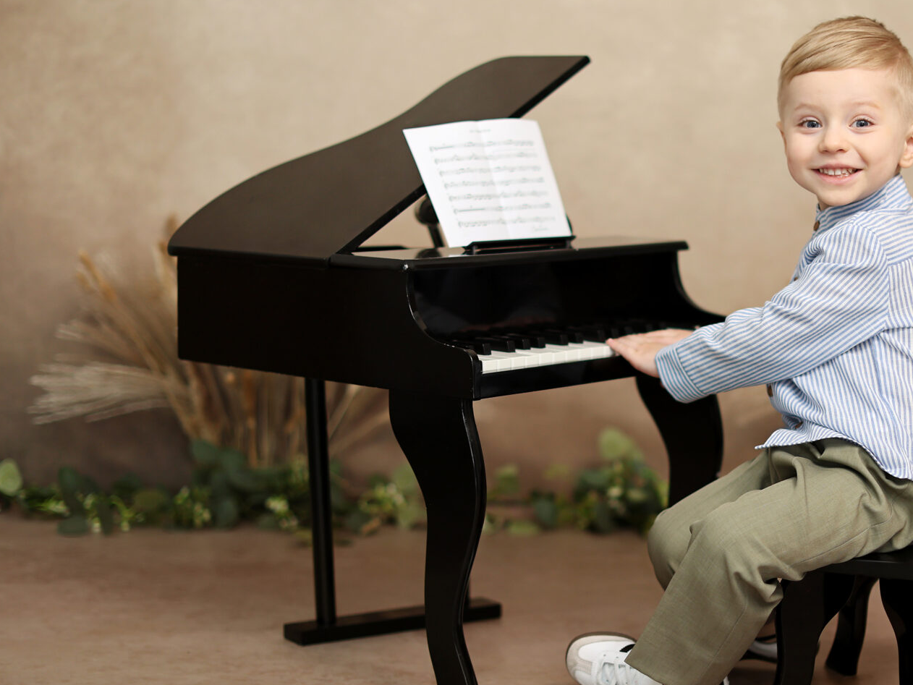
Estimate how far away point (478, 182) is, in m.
2.885
